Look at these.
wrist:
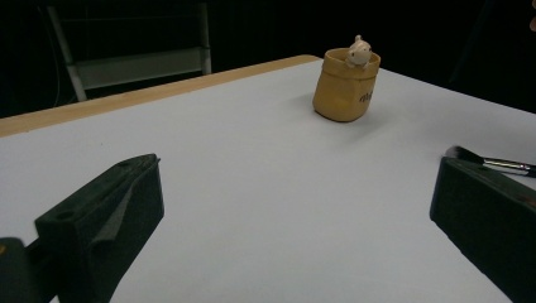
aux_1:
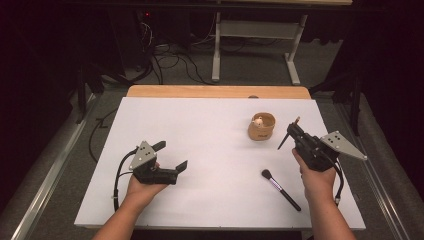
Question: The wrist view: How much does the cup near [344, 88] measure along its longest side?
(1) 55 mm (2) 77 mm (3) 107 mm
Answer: 3

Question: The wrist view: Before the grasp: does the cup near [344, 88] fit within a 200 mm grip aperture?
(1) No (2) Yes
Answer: 2

